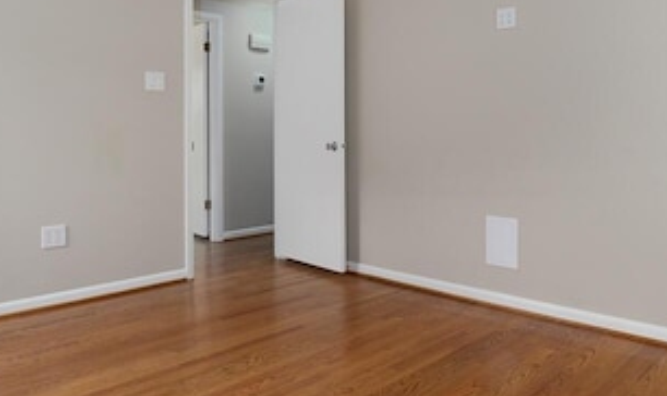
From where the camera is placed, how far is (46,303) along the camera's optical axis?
3.34m

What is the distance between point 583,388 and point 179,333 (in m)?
1.92

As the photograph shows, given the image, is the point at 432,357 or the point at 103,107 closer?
the point at 432,357

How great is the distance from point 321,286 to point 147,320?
1.10 meters

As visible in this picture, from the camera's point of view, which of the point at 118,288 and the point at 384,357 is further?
the point at 118,288

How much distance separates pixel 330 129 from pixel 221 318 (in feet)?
4.94

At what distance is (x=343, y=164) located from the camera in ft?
12.4

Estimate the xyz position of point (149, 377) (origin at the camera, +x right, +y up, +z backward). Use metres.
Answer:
(-0.74, -0.72, -2.35)

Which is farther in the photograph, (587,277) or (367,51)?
(367,51)

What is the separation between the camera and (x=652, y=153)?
2.39m

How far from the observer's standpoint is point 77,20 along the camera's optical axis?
3290 mm

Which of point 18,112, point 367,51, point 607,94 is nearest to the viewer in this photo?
point 607,94

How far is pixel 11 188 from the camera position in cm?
319

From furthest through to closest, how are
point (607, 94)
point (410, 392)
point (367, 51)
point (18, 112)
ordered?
point (367, 51) > point (18, 112) > point (607, 94) > point (410, 392)

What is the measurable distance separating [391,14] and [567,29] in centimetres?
130

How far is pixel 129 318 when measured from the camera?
10.2 ft

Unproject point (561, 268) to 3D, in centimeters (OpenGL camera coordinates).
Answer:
(124, -37, -279)

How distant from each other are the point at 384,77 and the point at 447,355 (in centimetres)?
198

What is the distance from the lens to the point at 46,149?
10.7 ft

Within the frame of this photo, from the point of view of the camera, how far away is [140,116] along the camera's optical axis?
11.9 ft

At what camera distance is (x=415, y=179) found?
352cm

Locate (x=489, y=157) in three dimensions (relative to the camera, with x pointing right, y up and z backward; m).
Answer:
(0.94, 0.25, -3.07)

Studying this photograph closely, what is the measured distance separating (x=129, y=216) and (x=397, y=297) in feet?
5.97
